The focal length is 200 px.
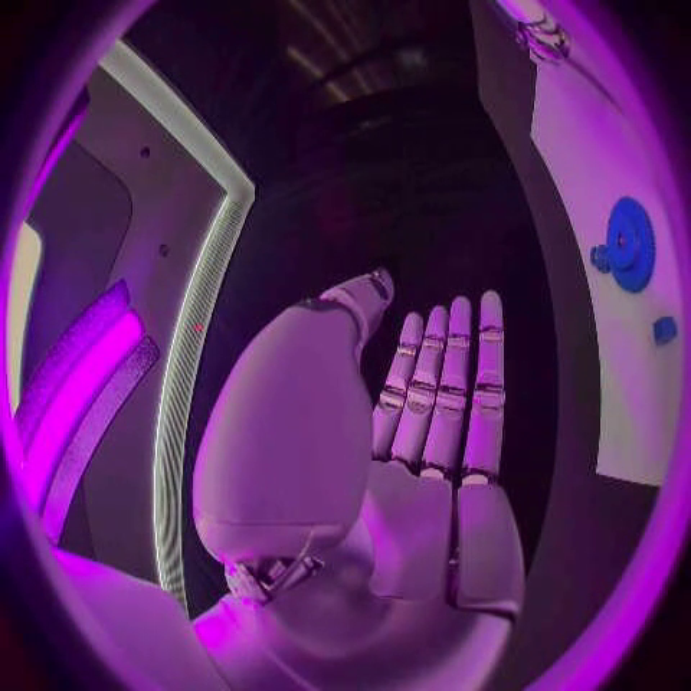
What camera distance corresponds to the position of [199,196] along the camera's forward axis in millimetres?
1130

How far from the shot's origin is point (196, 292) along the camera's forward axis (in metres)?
1.13

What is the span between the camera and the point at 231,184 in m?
1.33

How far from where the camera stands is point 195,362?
107.7 centimetres

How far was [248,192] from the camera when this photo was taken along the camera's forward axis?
143.9cm
